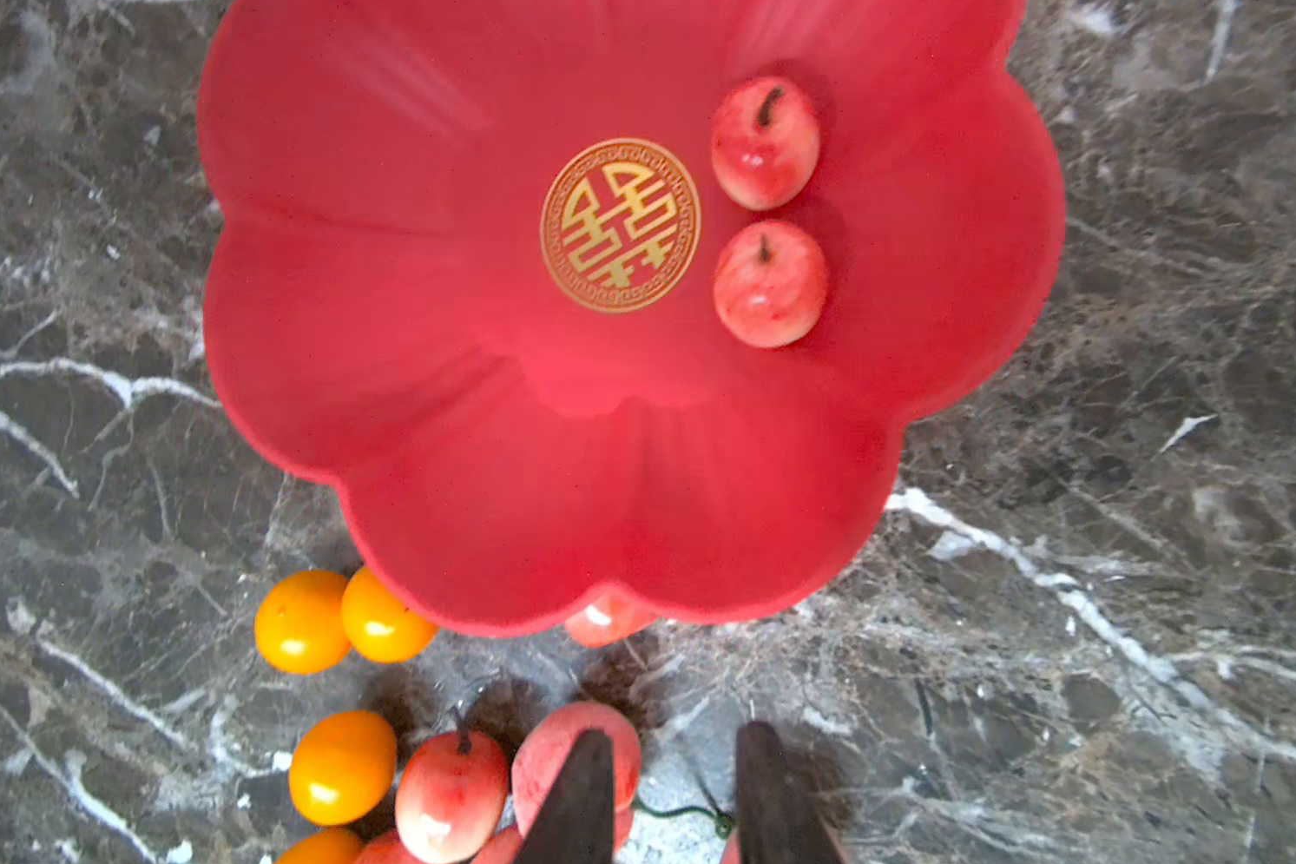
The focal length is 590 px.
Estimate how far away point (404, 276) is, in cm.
21.4
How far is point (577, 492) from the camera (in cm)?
18.6
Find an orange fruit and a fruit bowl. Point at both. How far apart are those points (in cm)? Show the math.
Orange fruit: at (303, 643), depth: about 19.7 cm
Fruit bowl: at (476, 354), depth: about 21.5 cm
Difference in the image plane: about 10.7 cm
Depth difference = 21.5 - 19.7 = 1.8 cm
Straight-line distance = sqrt(difference in the image plane^2 + depth difference^2) = sqrt(10.7^2 + 1.8^2) = 10.9 cm
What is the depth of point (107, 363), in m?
0.250
